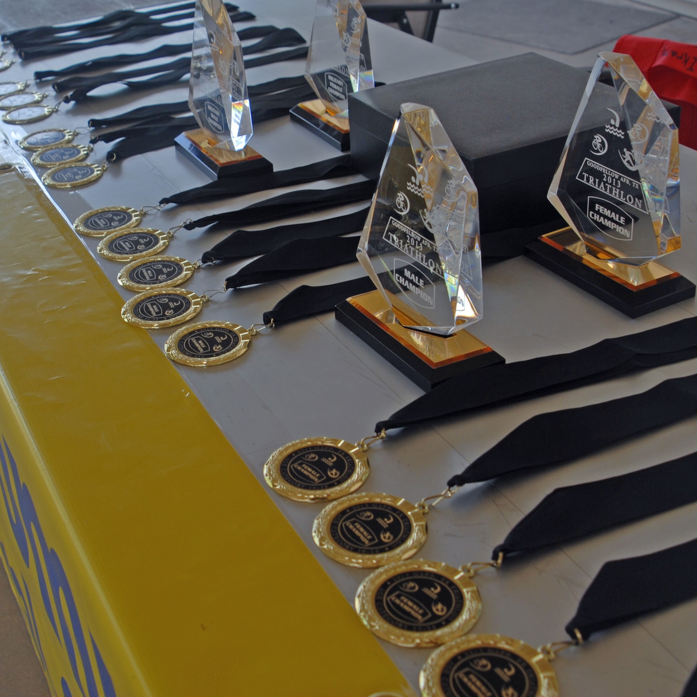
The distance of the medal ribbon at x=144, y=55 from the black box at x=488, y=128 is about 65.6 cm.
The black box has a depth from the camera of 94.8 cm.
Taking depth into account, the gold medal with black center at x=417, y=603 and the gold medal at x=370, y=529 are 5.9 cm apart.
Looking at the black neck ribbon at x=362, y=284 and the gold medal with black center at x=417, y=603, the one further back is the black neck ribbon.
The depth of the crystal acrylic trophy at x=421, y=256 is 79.0 cm.
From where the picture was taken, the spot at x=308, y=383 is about 80.3 cm away.
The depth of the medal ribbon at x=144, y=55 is 148.9 cm.
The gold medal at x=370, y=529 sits 68.3 cm from the camera.
